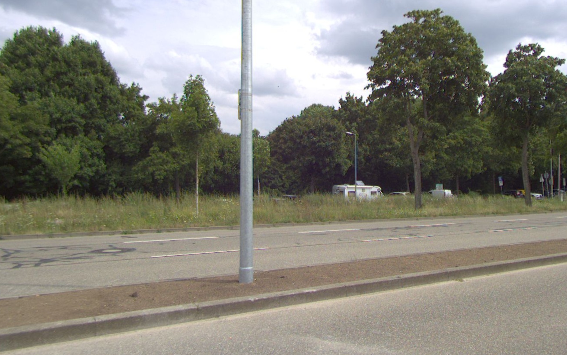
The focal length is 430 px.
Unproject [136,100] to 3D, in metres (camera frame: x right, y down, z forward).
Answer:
(-14.00, -6.99, 40.64)

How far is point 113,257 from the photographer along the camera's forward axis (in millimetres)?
9225

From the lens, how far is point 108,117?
1489 inches

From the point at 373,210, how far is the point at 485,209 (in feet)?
29.4

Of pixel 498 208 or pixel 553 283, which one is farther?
pixel 498 208

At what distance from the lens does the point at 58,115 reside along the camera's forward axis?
3347 centimetres

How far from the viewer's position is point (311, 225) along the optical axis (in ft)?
57.9

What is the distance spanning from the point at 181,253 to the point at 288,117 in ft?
123

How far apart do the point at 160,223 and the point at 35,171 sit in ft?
71.1

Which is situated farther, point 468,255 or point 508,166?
point 508,166

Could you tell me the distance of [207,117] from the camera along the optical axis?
60.2ft

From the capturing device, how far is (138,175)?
116ft

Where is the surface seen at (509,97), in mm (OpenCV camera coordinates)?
(16420, -5570, 30814)

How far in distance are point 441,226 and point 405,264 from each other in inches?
388

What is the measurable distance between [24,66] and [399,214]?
31.6m

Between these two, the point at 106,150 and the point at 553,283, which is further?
the point at 106,150

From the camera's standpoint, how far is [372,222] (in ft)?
60.8

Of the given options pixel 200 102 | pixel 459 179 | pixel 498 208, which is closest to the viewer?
pixel 200 102

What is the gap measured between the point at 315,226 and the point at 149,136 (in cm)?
2715

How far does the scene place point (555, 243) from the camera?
9.60m

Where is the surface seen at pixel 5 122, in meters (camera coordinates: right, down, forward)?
(-18.60, -3.53, 28.71)

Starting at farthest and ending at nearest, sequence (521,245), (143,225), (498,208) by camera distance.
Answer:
(498,208) → (143,225) → (521,245)

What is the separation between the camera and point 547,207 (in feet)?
100
